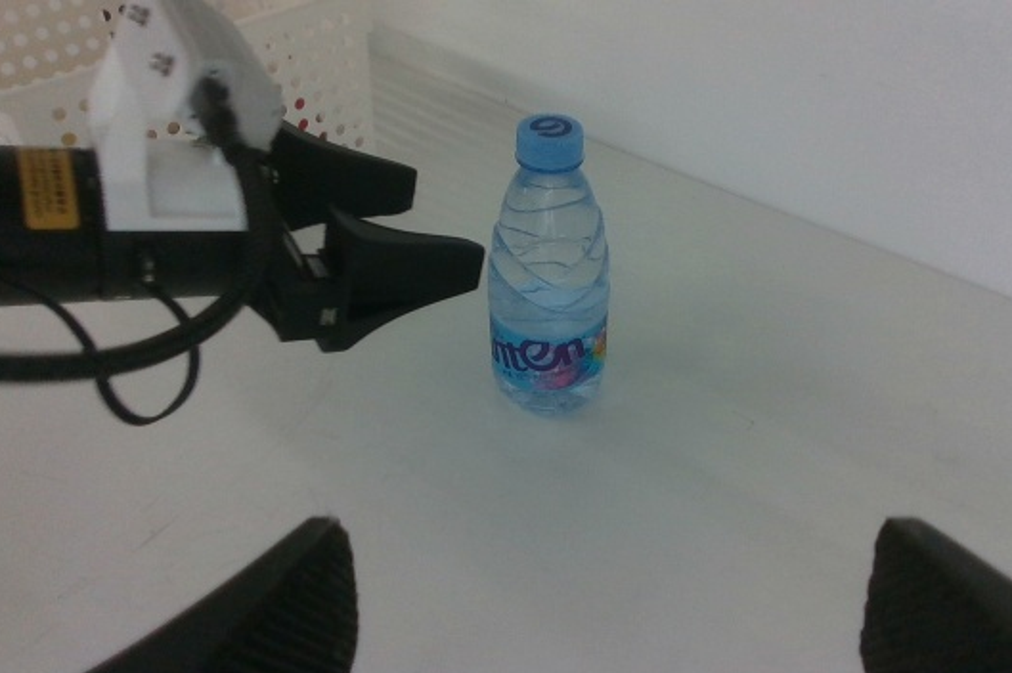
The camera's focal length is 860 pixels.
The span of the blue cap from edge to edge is 3.1 cm.
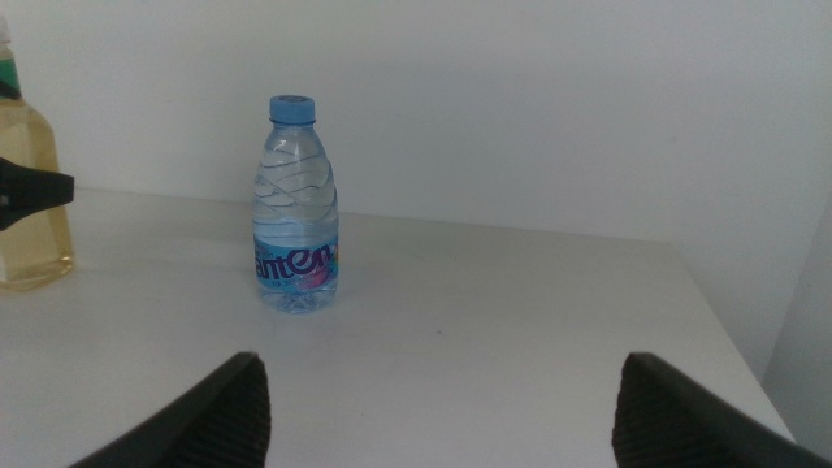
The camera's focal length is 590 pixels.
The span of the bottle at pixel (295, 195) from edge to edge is 6.4 cm.
